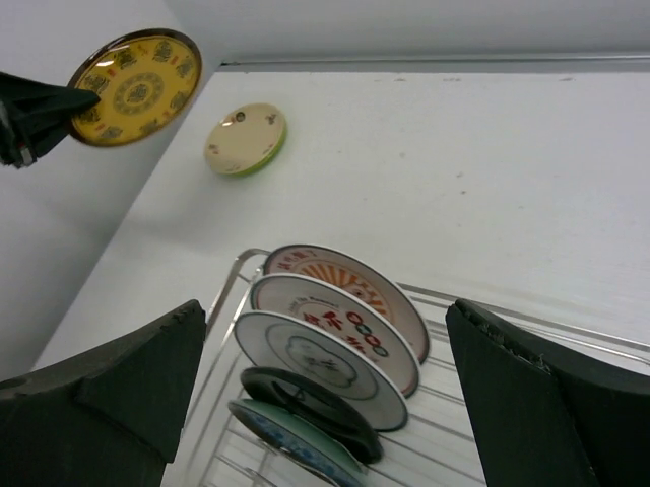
### Which way is the cream plate @ (306, 298), left or right of the gripper jaws?
Relative to my fingers, the cream plate @ (306, 298) is on my left.

### distance left right from fingers to the yellow-patterned plate @ (143, 75)?
For the fingers to line up with the yellow-patterned plate @ (143, 75), the hand should shift 0.184 m left.

